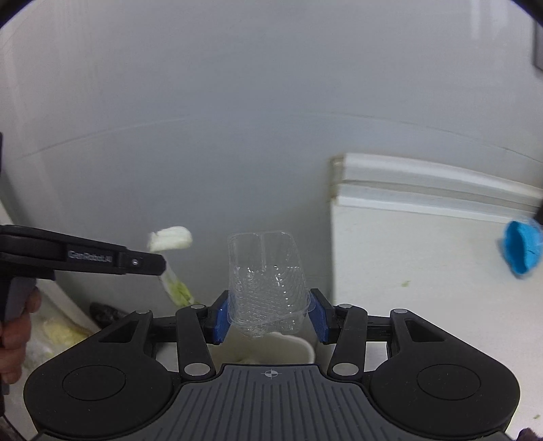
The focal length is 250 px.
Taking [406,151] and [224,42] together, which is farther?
[406,151]

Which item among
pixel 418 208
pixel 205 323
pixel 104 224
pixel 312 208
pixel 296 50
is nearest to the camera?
pixel 205 323

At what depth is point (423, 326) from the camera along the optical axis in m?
0.073

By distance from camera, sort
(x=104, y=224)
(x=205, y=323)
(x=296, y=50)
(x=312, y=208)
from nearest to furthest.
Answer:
1. (x=205, y=323)
2. (x=296, y=50)
3. (x=312, y=208)
4. (x=104, y=224)

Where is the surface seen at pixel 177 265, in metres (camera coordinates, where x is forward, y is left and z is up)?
(0.480, 0.188, -0.061)

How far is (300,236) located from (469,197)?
0.269m

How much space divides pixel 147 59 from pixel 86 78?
0.393ft

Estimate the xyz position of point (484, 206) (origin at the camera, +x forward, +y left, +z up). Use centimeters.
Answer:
(28.2, -32.2, 4.2)

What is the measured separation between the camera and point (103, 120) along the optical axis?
29.3cm

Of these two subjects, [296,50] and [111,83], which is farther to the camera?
[111,83]

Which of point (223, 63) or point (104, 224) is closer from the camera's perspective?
point (223, 63)

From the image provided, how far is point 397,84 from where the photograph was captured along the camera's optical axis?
0.729 feet

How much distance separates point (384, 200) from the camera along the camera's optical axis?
0.305 metres

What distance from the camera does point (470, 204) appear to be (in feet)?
0.938

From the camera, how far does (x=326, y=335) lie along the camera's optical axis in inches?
3.61

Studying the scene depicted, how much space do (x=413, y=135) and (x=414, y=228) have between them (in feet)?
0.371

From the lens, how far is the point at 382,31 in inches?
7.29

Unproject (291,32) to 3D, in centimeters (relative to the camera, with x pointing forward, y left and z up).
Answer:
(20.4, -2.1, 21.3)

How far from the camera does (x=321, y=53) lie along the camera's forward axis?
21.7 centimetres

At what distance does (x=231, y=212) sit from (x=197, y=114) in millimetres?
152

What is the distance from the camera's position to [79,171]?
362 mm

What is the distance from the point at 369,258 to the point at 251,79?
0.230 metres
